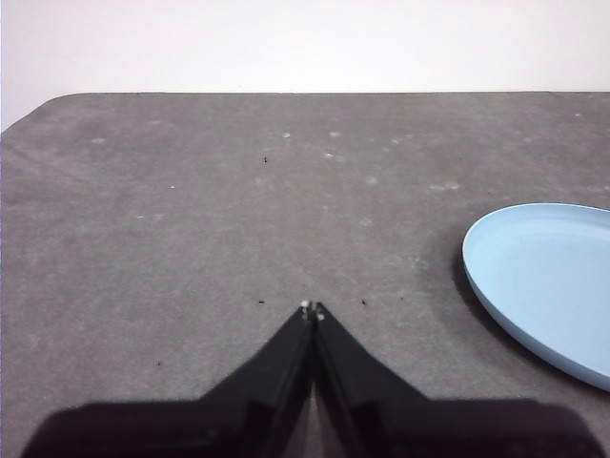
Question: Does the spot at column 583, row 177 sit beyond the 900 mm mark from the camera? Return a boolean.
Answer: false

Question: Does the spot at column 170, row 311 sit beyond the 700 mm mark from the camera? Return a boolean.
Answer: false

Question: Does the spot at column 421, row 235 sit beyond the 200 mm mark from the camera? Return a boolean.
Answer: true

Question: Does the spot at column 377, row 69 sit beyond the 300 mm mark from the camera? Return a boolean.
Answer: true

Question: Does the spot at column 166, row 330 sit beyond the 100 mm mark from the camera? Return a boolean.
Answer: true

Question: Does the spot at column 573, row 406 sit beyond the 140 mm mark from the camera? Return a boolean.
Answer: true

